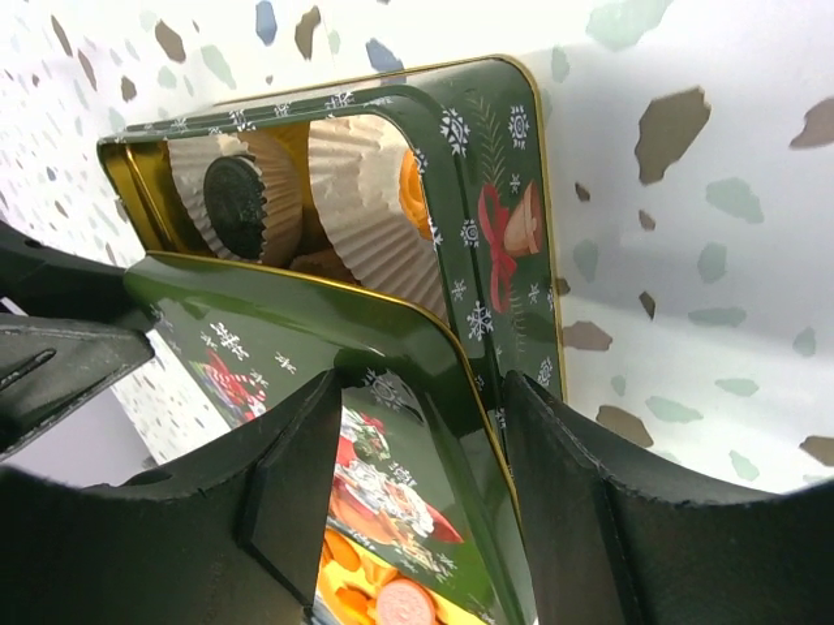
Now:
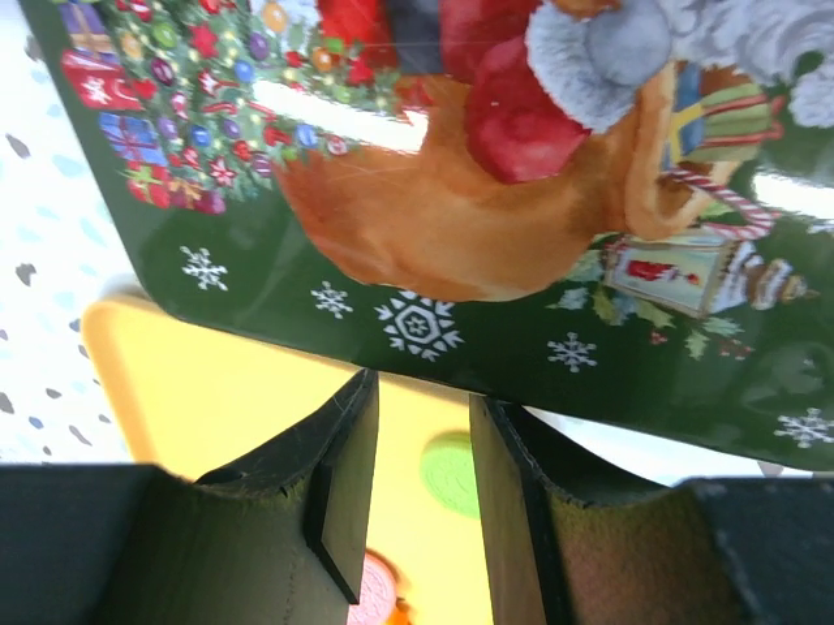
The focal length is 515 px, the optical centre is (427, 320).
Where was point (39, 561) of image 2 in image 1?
on the gripper
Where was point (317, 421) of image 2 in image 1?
on the gripper
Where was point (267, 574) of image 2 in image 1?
on the gripper
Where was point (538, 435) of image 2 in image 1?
on the gripper
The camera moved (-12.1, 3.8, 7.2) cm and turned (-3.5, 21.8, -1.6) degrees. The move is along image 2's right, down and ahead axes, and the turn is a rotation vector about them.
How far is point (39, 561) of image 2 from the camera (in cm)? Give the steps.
In image 1: it moves with the camera, so can't triangulate
Depth ≈ 3.1 cm
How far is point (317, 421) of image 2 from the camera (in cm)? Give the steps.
In image 1: it moves with the camera, so can't triangulate
Depth ≈ 10.2 cm
